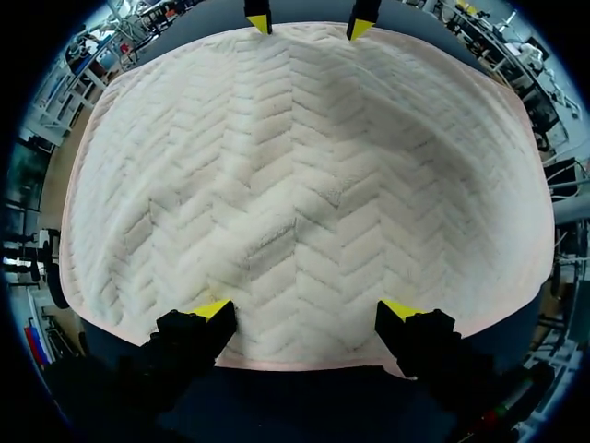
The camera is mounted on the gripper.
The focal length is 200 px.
Range to point <194, 217>? Measure in centimeters. 10.4
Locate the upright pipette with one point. not found
Where in the image can you see the pale pink hem? <304, 363>
